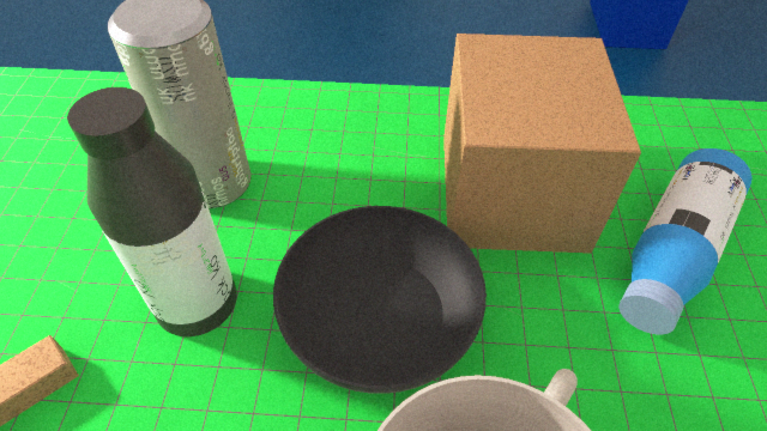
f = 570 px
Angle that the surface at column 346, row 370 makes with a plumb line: 57°
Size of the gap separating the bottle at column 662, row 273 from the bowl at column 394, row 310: 7.8 centimeters
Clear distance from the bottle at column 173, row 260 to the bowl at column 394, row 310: 2.9 centimeters
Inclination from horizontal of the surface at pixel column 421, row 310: 0°
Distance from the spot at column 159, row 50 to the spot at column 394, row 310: 18.8 centimeters
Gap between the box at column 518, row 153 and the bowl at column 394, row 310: 0.9 centimeters
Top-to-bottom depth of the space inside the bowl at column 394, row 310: 2.7 centimeters
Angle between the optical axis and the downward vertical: 39°
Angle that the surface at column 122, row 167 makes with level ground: 69°
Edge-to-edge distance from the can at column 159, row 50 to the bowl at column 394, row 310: 7.3 centimeters
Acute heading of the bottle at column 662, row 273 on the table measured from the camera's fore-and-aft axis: 35°
